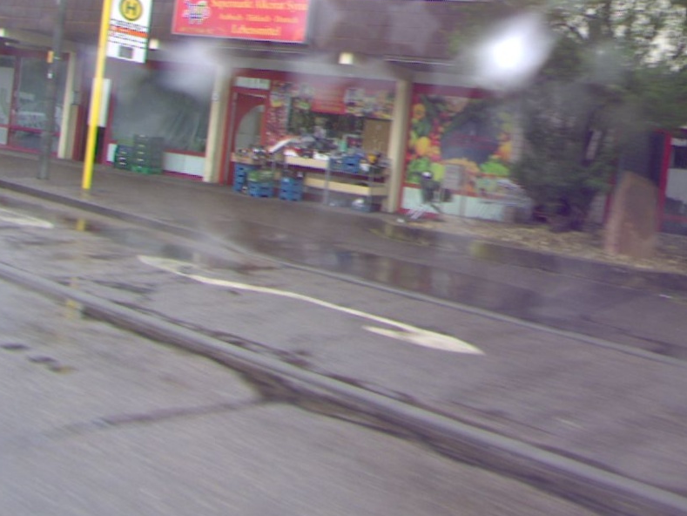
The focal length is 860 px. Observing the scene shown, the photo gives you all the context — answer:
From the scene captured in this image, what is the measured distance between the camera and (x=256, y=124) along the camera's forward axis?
2208cm

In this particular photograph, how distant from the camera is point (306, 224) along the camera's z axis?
14.9 m

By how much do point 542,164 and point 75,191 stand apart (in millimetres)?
8156

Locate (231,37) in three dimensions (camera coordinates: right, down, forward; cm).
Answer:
(-219, -425, 1788)

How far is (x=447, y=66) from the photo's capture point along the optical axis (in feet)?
50.6

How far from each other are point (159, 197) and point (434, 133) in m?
5.43

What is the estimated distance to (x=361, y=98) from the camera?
62.2ft

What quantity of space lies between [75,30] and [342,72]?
6198 mm

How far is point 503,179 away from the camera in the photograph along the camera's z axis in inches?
653

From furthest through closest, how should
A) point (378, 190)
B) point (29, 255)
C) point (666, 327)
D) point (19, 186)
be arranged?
1. point (378, 190)
2. point (19, 186)
3. point (29, 255)
4. point (666, 327)

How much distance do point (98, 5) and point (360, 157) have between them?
272 inches

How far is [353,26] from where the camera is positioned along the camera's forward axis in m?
16.3

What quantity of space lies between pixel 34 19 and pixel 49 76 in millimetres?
3546

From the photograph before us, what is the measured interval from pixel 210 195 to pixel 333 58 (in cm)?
364

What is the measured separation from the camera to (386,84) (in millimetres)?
18560

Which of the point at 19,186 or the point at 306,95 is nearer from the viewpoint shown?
the point at 19,186

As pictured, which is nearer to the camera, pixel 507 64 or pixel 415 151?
pixel 507 64

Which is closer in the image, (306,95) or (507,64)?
(507,64)

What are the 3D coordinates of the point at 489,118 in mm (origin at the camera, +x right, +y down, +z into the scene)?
(2934, -2697, 17092)

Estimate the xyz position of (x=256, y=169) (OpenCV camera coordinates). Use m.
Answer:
(-1.84, -1.88, 19.67)

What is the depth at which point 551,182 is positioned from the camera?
43.9 feet

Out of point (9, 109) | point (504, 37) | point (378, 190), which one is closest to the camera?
point (504, 37)

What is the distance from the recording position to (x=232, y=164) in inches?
843
